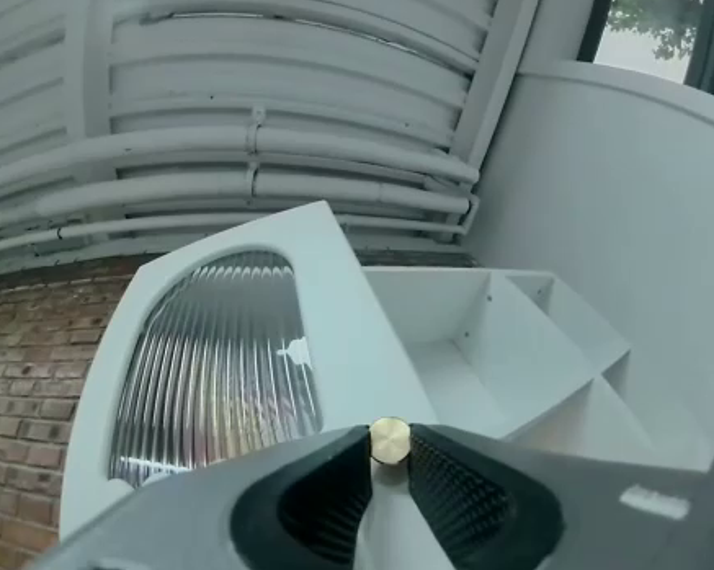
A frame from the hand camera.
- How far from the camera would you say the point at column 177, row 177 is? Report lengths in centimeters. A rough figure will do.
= 75
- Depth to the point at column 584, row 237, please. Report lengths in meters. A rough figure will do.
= 0.76
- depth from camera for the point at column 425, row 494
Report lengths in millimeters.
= 83
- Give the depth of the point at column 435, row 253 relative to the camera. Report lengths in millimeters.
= 1309
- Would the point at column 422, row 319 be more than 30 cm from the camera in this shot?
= yes
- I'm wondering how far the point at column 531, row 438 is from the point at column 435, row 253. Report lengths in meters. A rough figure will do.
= 1.05
